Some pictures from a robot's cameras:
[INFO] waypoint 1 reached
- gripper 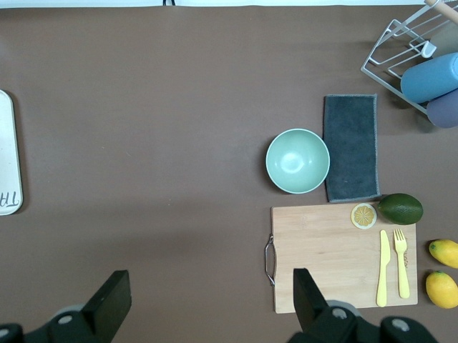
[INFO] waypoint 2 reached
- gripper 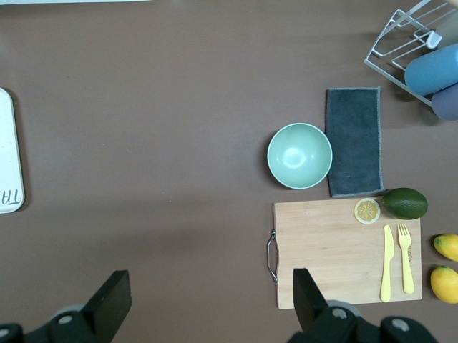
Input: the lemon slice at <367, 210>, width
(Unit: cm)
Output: 5.8 cm
